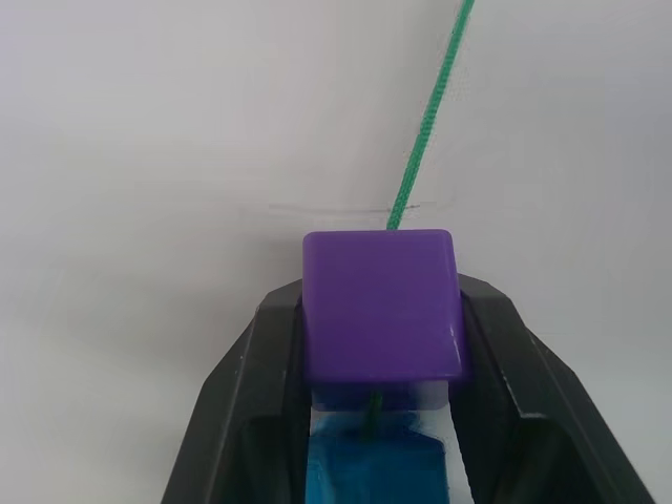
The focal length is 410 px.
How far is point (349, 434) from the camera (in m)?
0.087
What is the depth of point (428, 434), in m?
0.096
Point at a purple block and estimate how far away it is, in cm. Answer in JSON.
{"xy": [381, 291], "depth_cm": 7.3}
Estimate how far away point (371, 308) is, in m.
0.071
